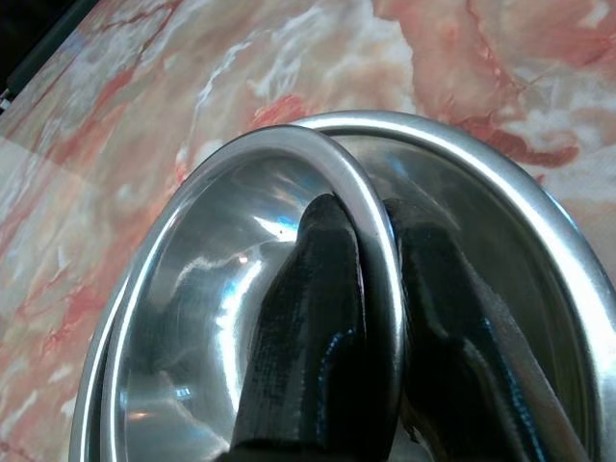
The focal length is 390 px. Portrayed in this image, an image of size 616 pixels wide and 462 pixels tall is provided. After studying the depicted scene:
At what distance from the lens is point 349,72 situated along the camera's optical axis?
222mm

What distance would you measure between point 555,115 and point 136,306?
179mm

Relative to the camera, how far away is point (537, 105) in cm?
15.3

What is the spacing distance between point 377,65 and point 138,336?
179 mm

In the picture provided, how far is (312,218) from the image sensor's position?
0.260ft

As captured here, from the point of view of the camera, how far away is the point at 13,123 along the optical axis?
0.61 m

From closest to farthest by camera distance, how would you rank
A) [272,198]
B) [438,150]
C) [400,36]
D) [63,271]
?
[438,150]
[272,198]
[400,36]
[63,271]

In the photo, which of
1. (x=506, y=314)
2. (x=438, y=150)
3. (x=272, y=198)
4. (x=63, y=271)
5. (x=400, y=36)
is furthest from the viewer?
(x=63, y=271)

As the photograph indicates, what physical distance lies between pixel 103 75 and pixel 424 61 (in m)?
0.43

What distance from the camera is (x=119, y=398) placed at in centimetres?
14.2

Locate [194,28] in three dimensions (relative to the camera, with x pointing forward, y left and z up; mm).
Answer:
(384, 111, 196)

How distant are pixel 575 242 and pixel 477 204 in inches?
1.42

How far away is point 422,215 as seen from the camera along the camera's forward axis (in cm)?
7.9

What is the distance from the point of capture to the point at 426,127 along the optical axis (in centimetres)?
12.0

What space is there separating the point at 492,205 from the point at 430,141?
1.05 inches

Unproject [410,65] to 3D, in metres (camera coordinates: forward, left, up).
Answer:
(0.199, -0.054, 0.082)

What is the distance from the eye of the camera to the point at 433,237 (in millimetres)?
70

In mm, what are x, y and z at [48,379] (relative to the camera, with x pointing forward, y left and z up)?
(243, 162, -97)

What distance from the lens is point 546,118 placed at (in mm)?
148

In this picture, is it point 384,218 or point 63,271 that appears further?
point 63,271

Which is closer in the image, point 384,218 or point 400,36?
point 384,218

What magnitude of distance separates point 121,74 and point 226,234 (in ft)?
1.23
